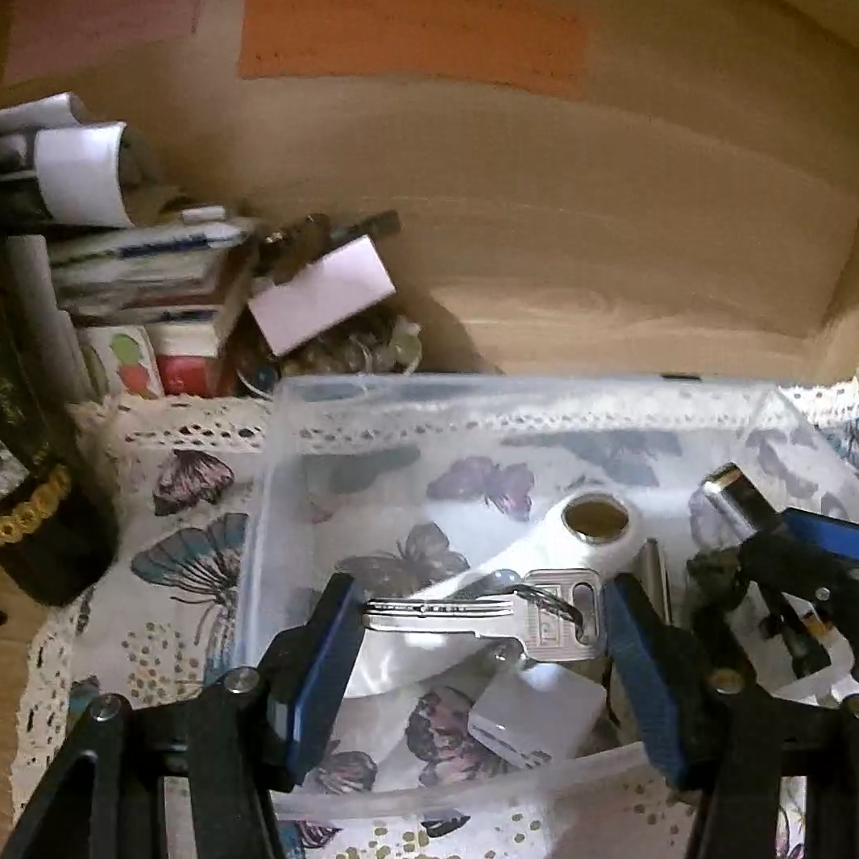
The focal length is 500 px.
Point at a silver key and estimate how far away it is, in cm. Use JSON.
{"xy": [524, 616], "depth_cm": 11.8}
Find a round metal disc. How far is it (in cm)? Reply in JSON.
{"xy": [595, 519], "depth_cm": 20.3}
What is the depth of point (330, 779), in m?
0.140
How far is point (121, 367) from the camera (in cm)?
18.2
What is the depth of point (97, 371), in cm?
17.6
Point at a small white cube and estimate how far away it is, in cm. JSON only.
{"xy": [534, 715], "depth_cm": 13.7}
